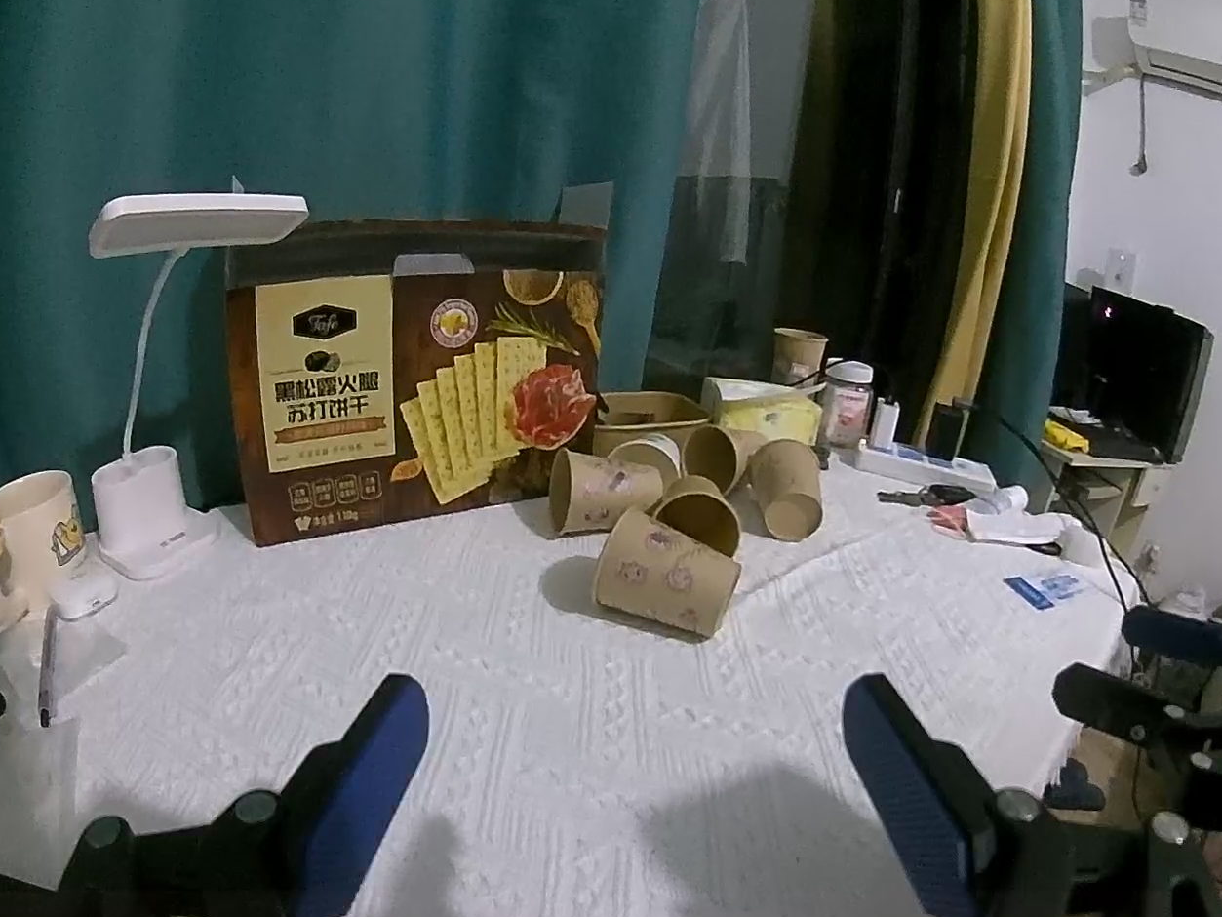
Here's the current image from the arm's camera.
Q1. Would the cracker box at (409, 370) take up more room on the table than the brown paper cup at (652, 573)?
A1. Yes.

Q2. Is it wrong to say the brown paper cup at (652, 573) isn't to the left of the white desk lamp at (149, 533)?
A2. No.

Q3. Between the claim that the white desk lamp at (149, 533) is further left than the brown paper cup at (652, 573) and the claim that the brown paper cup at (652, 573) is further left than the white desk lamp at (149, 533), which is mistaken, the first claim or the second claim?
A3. The second claim.

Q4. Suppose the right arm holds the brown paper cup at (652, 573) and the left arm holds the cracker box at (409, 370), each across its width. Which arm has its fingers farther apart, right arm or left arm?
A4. Left arm.

